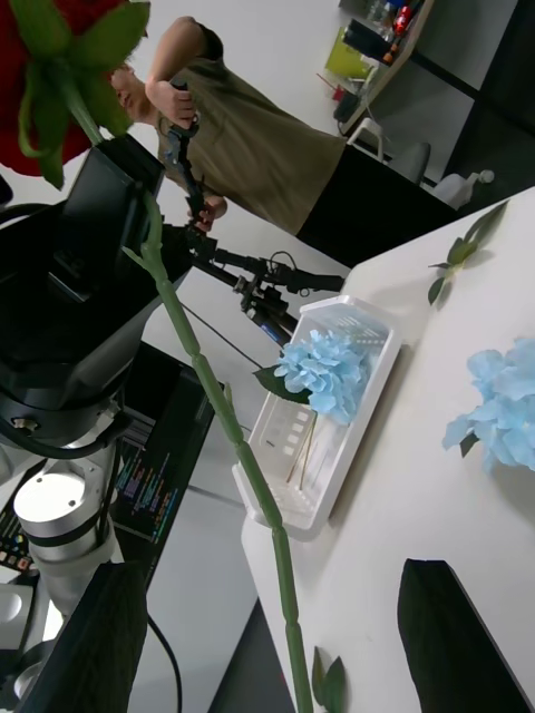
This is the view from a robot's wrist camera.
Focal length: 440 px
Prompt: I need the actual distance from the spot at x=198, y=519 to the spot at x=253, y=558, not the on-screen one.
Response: 149.0 cm

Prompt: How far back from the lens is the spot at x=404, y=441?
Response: 57.3 cm

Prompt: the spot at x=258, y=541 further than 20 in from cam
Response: yes

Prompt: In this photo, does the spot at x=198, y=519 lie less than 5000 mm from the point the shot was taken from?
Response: yes

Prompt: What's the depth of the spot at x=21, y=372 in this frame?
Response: 17.6 cm

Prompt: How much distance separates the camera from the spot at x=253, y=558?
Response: 90.0 cm

